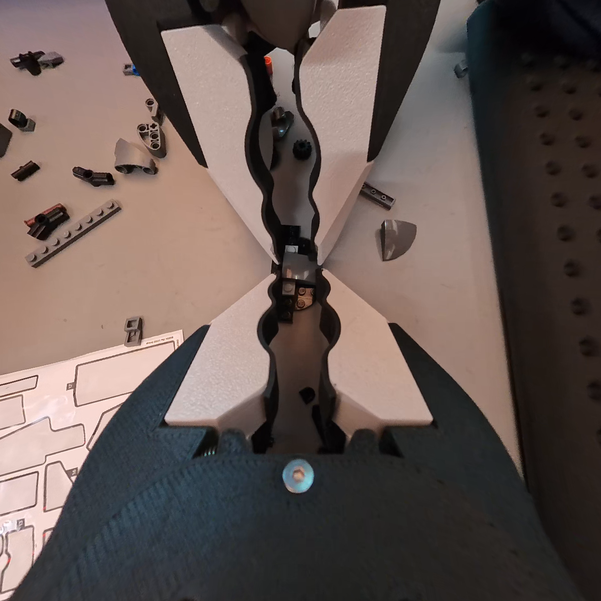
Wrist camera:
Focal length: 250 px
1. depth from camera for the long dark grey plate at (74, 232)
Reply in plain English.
Around 163 mm.
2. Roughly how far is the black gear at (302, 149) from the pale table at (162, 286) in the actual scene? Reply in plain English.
Roughly 130 mm.
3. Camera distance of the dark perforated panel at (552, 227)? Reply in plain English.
Approximately 147 mm.
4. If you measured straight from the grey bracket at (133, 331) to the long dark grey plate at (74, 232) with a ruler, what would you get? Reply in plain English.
Somewhere around 78 mm.
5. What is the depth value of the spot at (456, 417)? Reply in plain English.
About 63 mm.
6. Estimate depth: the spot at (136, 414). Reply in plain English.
Close to 64 mm.
